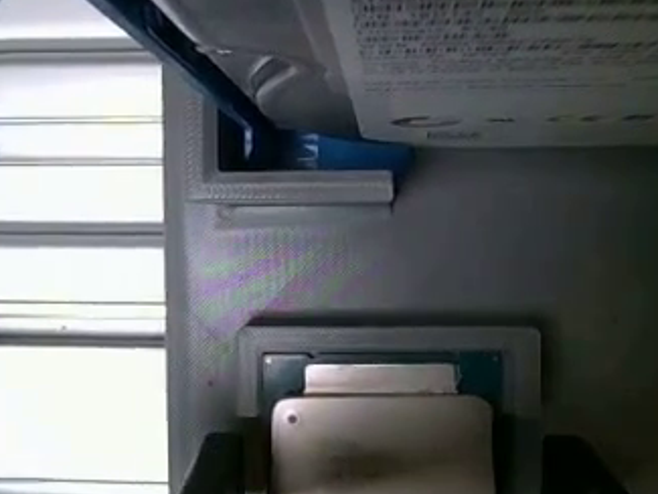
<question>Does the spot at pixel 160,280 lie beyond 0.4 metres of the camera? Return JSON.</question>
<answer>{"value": false}</answer>
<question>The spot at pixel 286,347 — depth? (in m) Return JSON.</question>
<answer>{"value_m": 0.156}</answer>
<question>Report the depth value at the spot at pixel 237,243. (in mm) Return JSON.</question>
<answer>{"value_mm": 163}</answer>
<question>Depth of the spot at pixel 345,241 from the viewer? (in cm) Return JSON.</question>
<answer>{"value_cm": 16.2}</answer>
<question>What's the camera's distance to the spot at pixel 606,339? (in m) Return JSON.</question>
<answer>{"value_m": 0.159}</answer>
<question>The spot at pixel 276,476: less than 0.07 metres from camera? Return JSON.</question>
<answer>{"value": false}</answer>
